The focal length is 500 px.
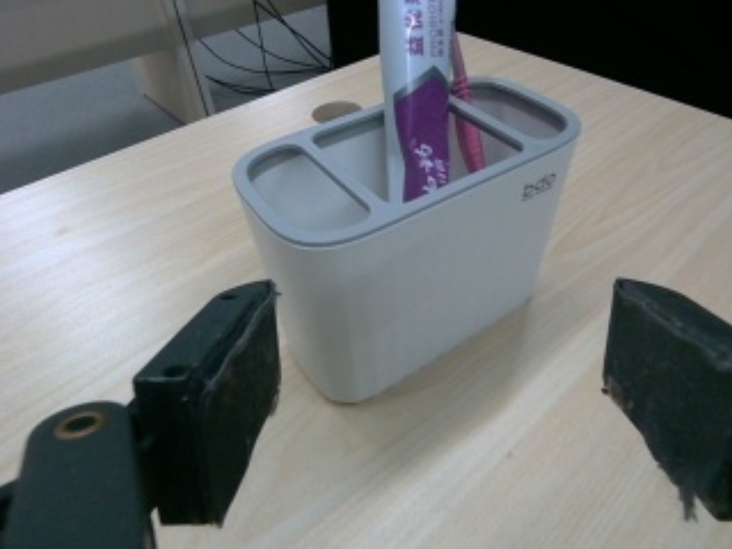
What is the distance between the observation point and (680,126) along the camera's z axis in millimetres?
439

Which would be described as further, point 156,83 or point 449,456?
point 156,83

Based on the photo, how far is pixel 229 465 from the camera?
7.7 centimetres

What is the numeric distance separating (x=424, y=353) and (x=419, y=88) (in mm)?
124

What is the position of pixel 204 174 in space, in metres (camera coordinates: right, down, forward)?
(-0.131, -0.082, 0.418)

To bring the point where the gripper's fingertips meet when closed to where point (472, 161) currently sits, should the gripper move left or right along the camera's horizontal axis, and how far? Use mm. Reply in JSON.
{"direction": "right", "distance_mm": 34}

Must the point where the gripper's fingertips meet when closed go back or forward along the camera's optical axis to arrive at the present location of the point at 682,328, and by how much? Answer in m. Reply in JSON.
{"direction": "back", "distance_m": 0.039}

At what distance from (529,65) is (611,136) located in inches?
6.52

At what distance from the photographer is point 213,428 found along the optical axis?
0.234ft

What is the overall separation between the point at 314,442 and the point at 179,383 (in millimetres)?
184

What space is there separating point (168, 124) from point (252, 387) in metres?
2.076

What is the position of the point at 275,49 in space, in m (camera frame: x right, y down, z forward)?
(-0.371, -0.935, 2.088)

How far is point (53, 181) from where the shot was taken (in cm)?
42.2

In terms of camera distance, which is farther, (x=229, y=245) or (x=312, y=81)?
(x=312, y=81)

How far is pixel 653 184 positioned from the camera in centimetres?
37.6

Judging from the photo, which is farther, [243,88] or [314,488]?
[243,88]

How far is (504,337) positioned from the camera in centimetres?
27.7

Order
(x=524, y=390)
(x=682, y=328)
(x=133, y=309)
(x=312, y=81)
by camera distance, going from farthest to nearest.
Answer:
(x=312, y=81)
(x=133, y=309)
(x=524, y=390)
(x=682, y=328)

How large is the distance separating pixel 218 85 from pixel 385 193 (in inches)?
79.22

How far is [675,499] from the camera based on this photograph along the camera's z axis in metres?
0.206

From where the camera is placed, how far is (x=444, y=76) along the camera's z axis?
0.222 metres

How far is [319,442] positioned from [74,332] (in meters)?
0.165

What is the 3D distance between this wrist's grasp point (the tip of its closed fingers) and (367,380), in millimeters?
131

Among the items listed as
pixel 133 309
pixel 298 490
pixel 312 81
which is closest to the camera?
pixel 298 490

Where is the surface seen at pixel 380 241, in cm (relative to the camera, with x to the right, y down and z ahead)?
(0.6, -1.2, 17.8)

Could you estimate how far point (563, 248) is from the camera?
1.077 ft

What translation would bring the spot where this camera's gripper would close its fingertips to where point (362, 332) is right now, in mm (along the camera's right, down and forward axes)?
(-20, 17, 100)
